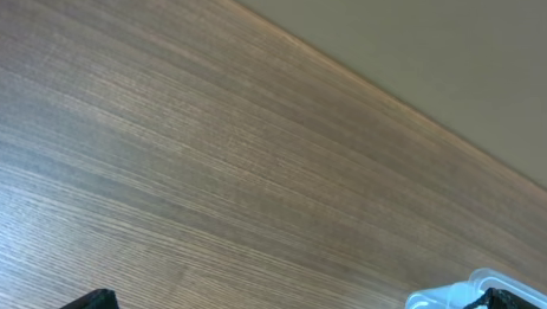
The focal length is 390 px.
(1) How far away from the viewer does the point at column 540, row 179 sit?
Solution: 500 millimeters
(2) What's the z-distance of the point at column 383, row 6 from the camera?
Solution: 382 millimeters
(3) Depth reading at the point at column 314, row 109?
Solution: 425 millimeters
